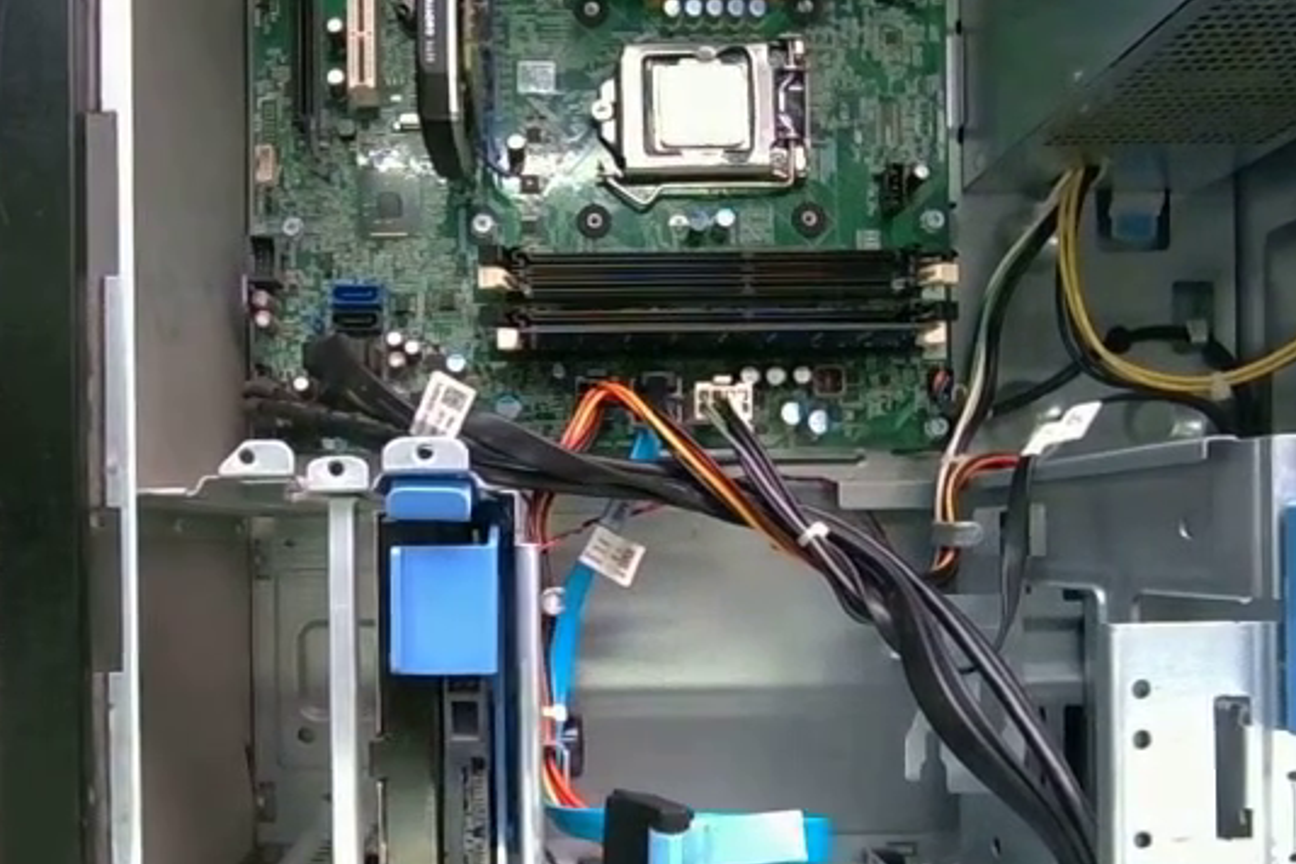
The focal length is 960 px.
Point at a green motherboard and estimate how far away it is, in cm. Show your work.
Location: (355, 214)
Edges: (253, 205), (950, 205)
Apparent size = 950 - 253 = 697 px
True size ≈ 24.3 cm
Distance from the camera = focal length × true size / apparent size = 960 × 24.3 / 697 = 33.5 cm
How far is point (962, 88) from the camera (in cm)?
33.8
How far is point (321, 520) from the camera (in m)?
0.346
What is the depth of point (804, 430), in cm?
33.3
